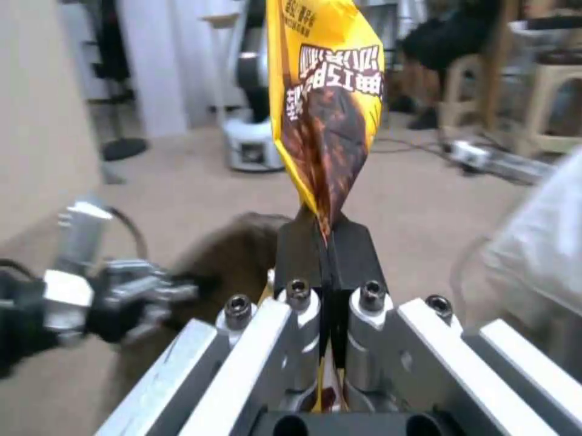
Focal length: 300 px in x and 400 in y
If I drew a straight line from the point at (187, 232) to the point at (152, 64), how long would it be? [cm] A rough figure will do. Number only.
141
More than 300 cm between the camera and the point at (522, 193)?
No.
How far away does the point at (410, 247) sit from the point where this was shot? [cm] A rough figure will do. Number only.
116
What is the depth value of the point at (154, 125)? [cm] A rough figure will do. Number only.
242
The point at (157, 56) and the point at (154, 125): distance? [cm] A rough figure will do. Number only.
41
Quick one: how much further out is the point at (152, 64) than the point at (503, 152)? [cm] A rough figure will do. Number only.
49
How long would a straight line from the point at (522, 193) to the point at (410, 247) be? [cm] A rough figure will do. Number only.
71
